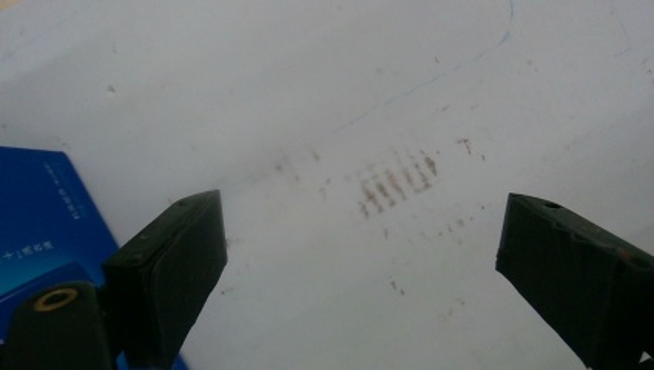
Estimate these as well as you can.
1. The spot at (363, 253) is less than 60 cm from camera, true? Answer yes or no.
Yes.
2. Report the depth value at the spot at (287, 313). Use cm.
Maybe 28.2 cm.
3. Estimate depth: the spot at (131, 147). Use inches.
Approximately 10.8 in.
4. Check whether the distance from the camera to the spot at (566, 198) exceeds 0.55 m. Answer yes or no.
No.
